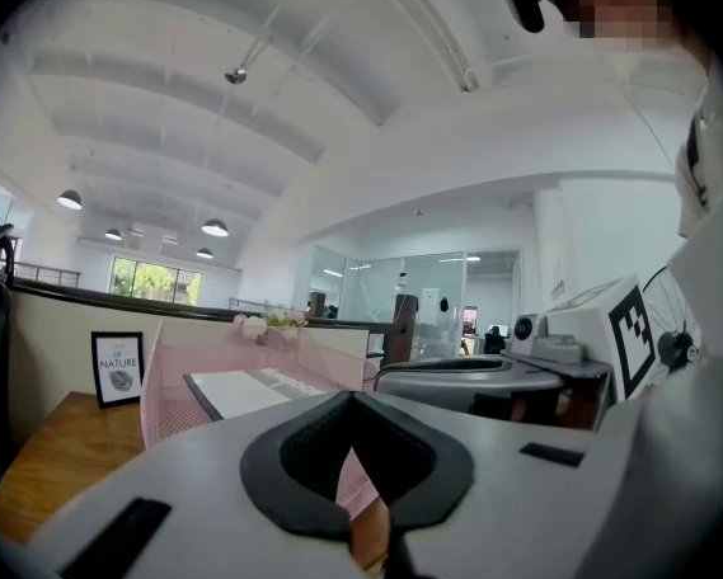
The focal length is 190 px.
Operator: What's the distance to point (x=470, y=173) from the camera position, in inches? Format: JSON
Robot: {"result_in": 53.2}
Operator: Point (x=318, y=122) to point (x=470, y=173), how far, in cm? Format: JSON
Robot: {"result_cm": 228.5}
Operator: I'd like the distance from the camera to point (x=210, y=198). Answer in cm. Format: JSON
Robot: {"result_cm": 349.5}
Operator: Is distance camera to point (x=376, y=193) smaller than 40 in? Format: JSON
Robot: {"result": false}
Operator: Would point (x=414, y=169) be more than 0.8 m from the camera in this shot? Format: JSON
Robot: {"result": true}
